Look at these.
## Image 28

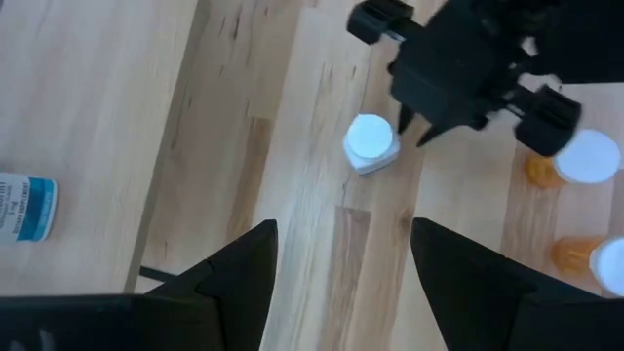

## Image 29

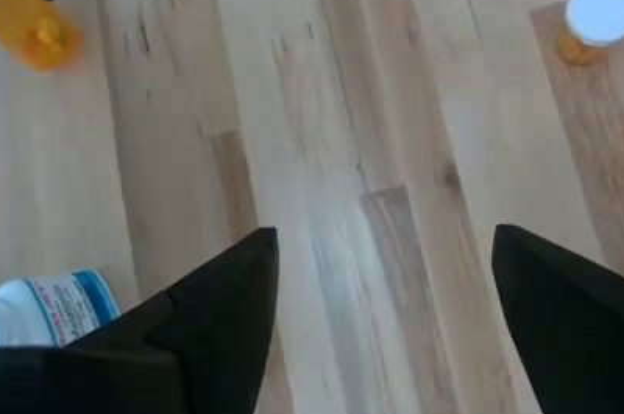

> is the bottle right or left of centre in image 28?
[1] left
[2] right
1
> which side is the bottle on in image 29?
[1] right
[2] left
2
